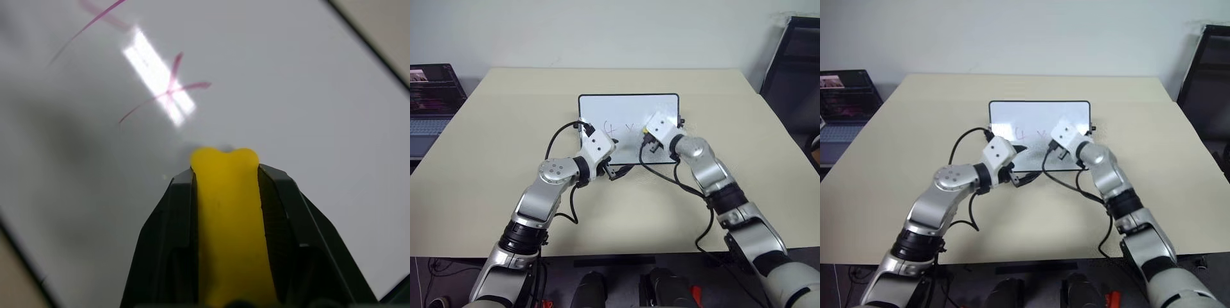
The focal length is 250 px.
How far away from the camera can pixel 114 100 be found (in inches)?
5.03

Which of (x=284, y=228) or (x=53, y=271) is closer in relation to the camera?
(x=284, y=228)

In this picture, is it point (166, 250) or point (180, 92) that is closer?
point (166, 250)

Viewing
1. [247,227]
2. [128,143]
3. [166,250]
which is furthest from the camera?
[128,143]

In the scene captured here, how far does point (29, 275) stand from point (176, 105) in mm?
100

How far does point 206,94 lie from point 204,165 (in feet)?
0.16

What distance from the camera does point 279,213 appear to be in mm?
72

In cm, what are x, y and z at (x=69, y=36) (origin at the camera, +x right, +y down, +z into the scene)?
(-6.8, -6.0, 12.9)

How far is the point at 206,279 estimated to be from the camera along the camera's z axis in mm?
81

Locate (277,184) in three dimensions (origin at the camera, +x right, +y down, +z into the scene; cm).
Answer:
(2.4, 0.9, 7.9)

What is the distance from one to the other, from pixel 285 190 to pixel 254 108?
0.217 feet

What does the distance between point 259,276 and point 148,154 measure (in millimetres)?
76

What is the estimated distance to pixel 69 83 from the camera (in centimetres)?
12.6

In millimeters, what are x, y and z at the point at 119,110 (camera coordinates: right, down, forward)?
(-41, -22, 127)

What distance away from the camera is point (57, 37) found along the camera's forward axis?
0.421 ft

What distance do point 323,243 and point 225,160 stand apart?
4.7 centimetres

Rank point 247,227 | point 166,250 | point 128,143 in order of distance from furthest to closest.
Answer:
point 128,143 → point 247,227 → point 166,250

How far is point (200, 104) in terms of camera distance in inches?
5.17

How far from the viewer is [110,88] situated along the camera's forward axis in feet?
0.42

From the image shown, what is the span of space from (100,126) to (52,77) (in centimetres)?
3.5

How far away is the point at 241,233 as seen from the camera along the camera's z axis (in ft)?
0.28

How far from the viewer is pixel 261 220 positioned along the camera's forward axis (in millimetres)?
88

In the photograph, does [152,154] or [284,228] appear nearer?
[284,228]
